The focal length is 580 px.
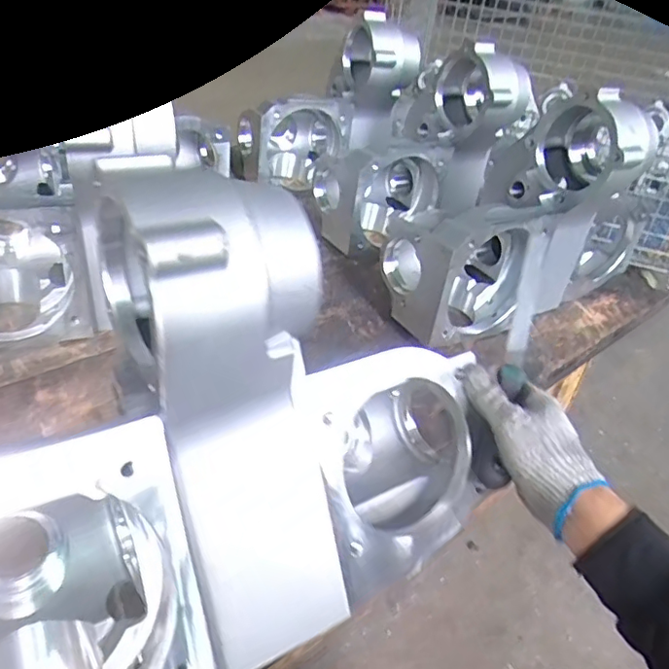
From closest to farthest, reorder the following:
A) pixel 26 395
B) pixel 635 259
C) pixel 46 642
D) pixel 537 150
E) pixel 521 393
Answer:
1. pixel 46 642
2. pixel 521 393
3. pixel 26 395
4. pixel 537 150
5. pixel 635 259

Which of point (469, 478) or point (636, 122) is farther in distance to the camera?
point (636, 122)

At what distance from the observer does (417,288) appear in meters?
0.778

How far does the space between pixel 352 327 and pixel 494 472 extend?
40.7 centimetres

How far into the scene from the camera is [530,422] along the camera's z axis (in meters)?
0.442

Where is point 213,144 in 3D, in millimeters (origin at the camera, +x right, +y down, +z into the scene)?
(-214, -335, 1022)

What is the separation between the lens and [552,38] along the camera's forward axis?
2.431m

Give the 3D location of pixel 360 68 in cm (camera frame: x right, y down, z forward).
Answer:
(4.9, -50.7, 110.6)

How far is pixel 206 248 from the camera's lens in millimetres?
304

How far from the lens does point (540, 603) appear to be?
1.065 m

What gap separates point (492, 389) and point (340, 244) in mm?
575

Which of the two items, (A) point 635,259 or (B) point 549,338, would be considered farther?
(A) point 635,259

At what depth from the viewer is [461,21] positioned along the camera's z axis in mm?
2577

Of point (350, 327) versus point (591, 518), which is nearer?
point (591, 518)

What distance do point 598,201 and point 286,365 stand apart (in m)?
0.618

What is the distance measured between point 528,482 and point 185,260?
0.996 ft

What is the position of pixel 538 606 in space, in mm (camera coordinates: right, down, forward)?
(375, 501, 1068)

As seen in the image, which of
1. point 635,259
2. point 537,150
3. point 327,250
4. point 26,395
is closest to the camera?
point 26,395

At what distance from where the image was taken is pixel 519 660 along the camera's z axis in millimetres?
953

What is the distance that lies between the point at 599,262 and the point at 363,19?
1.958ft

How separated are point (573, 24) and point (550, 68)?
6.95 inches

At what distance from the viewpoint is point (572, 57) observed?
2475mm

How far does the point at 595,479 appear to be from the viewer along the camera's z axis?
42.1cm
